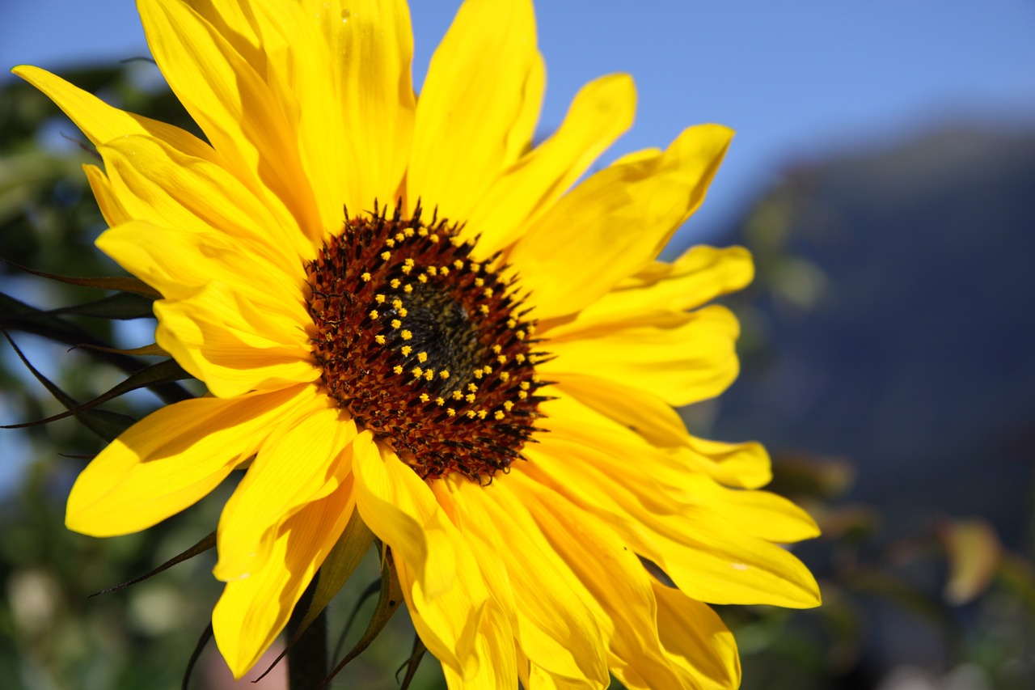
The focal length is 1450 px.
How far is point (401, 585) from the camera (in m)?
0.179
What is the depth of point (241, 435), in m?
0.181
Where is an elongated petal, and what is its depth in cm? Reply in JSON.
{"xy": [171, 460], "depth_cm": 17.2}
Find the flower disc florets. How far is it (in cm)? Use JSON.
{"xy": [425, 344], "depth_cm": 22.3}
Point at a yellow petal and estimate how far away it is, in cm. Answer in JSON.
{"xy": [672, 528], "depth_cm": 21.7}
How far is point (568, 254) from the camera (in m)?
0.233
